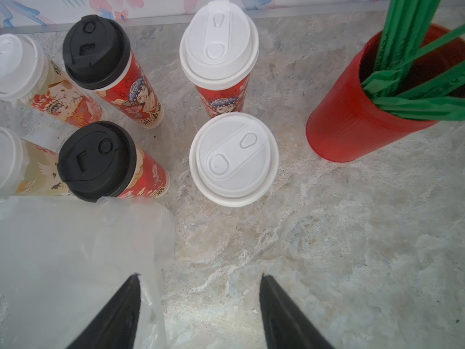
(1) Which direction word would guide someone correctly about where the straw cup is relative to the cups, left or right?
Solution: Right.
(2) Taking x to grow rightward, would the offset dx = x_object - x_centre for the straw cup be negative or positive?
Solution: Positive.
